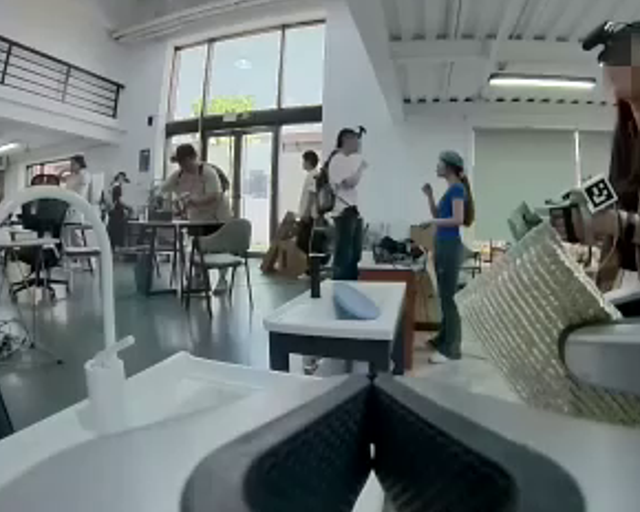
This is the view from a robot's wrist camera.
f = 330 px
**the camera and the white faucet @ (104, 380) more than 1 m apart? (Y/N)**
N.

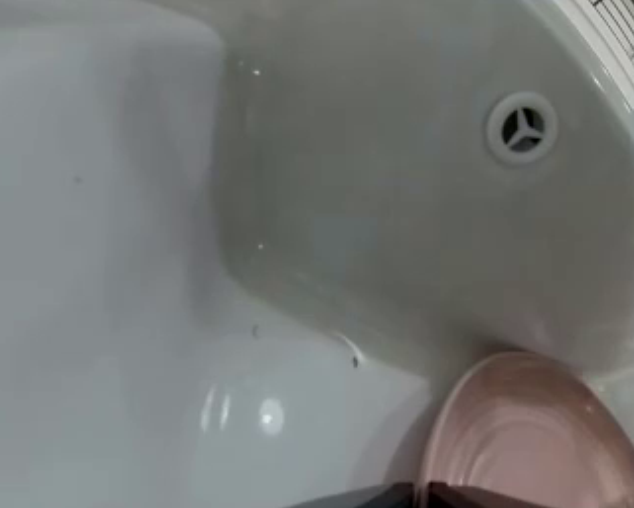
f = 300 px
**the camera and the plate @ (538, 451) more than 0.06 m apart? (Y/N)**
Y.

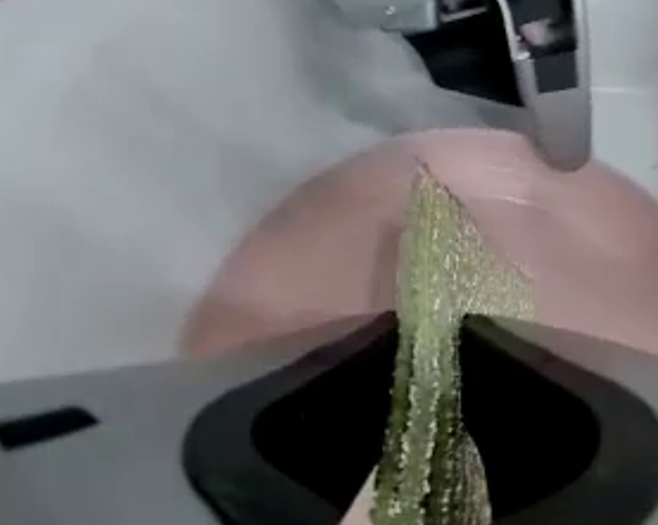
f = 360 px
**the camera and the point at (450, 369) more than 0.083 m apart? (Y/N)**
Y.

